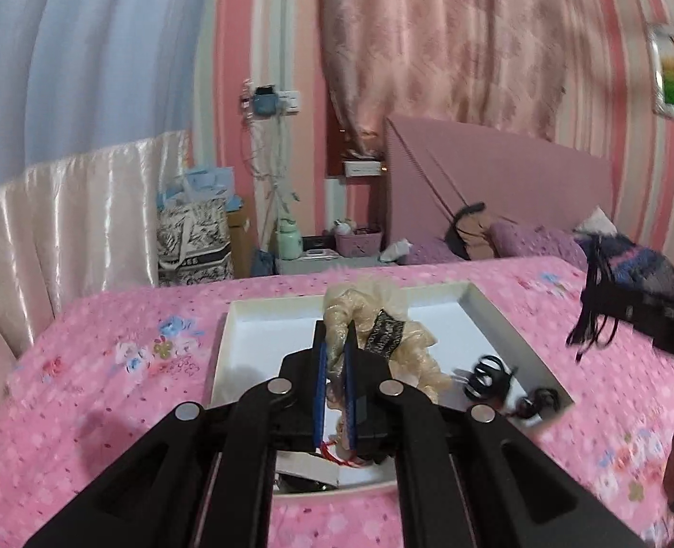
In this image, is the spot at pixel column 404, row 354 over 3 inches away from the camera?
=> Yep.
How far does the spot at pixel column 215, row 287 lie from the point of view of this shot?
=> 16.1 inches.
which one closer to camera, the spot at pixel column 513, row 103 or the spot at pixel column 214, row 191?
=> The spot at pixel column 214, row 191.
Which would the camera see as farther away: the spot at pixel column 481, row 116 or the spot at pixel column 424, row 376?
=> The spot at pixel column 481, row 116.
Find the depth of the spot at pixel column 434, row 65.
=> 37.3 inches.
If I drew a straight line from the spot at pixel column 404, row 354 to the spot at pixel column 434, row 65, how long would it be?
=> 49.7 inches.
